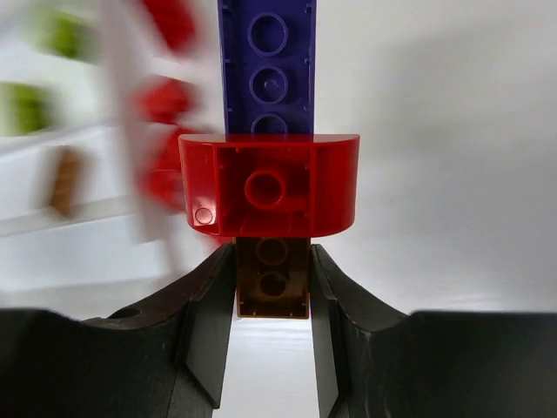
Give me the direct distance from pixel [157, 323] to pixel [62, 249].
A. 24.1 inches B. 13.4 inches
B
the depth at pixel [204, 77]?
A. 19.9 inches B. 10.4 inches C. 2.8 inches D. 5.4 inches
B
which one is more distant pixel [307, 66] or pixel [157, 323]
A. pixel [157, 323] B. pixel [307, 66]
B
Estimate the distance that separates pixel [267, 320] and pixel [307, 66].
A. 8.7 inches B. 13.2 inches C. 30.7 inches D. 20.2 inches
A
